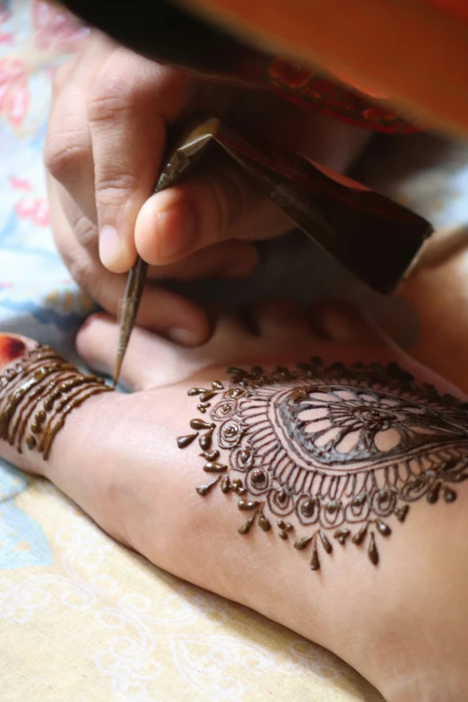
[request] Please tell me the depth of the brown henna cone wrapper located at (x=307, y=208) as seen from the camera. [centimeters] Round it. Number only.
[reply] 28
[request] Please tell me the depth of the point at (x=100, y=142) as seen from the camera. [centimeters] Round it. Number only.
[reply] 28
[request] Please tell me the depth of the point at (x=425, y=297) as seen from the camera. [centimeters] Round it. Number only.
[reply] 33
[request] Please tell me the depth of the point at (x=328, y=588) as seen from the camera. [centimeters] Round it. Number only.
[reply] 24
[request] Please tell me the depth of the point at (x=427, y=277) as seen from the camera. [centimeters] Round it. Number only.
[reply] 33
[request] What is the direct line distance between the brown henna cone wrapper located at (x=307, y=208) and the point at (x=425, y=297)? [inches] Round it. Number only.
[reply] 3
